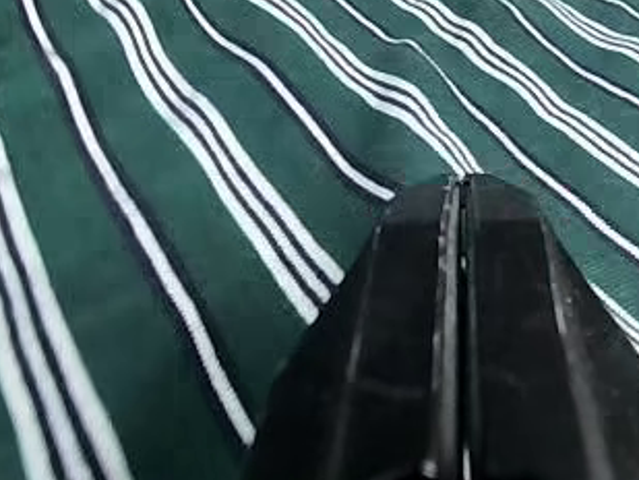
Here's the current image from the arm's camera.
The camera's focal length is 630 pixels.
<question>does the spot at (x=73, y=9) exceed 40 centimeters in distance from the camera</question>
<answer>No.</answer>
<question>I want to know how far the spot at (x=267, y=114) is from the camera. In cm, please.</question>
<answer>15.3 centimeters.</answer>
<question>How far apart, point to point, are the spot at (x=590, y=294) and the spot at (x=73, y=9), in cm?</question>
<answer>17.4 centimeters.</answer>
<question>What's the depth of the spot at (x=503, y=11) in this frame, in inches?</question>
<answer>7.3 inches.</answer>
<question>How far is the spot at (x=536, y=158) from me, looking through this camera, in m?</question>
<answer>0.141 meters.</answer>
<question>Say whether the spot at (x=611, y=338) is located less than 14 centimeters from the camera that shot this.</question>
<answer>Yes.</answer>
